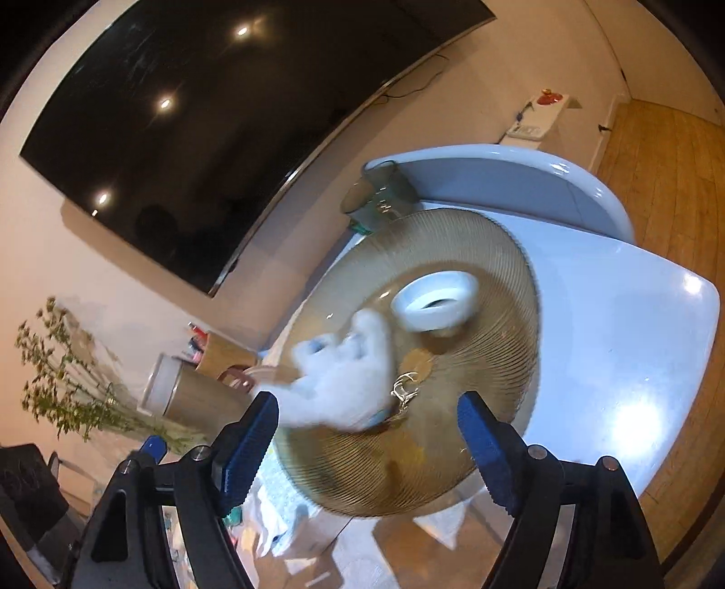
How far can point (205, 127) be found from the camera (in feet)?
0.940

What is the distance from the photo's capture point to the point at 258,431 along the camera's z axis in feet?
0.289

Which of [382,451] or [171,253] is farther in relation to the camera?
[171,253]

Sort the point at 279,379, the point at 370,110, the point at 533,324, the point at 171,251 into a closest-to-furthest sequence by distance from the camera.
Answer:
the point at 533,324, the point at 279,379, the point at 171,251, the point at 370,110

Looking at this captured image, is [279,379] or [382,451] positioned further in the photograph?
[279,379]

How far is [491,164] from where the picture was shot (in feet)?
0.758

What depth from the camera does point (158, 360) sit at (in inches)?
9.33

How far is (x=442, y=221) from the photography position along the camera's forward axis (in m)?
0.254

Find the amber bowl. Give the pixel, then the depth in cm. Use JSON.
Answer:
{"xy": [499, 363], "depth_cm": 20.6}

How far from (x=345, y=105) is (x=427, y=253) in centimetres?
29.8

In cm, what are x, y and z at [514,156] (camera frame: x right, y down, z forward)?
(14.2, -15.6, 20.5)

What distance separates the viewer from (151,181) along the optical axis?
28.4 centimetres

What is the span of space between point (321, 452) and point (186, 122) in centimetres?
47.3

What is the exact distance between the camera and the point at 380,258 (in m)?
0.328

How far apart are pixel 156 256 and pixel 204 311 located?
7.21 inches

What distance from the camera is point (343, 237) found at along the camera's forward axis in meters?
0.551

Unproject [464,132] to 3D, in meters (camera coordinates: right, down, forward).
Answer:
(0.256, -0.486, 0.568)
